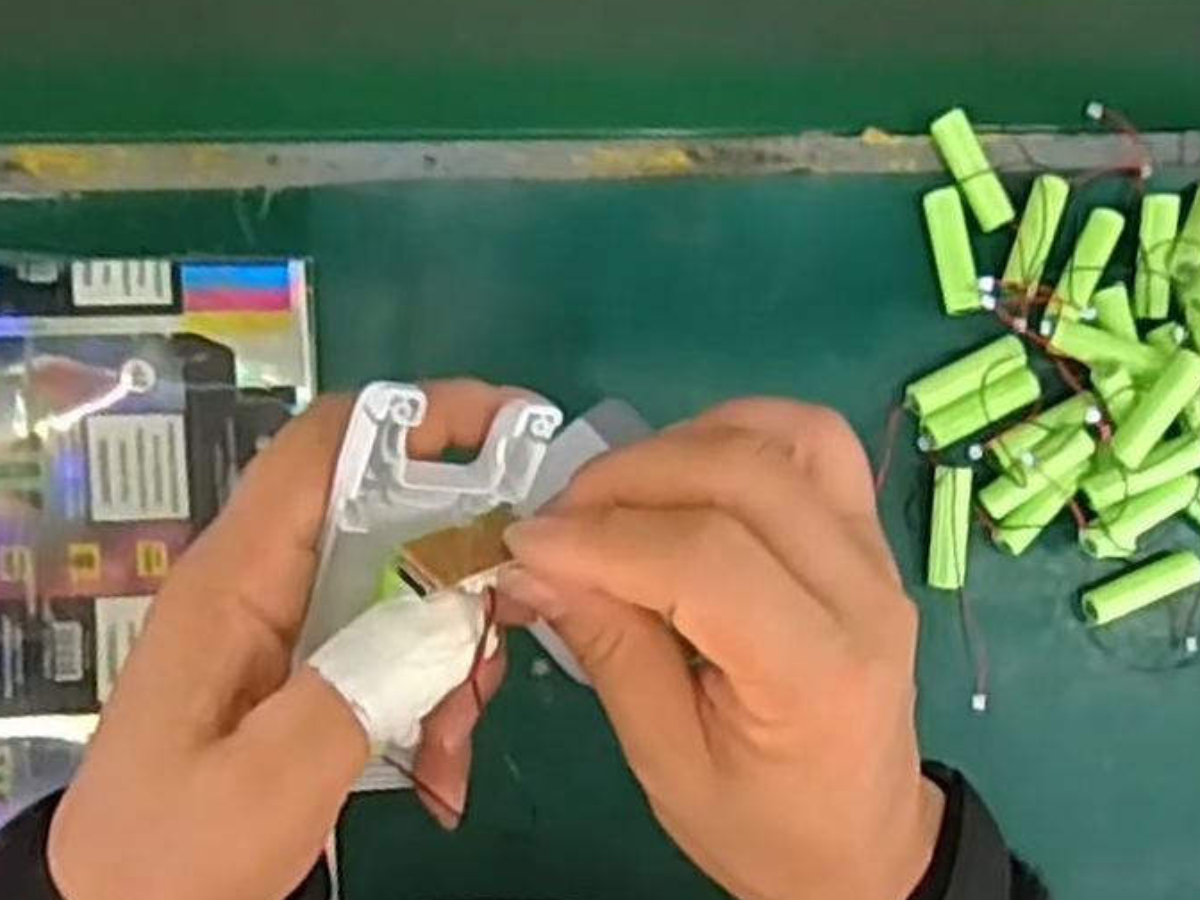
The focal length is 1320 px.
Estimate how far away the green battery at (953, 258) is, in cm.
53.3
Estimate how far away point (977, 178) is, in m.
0.53
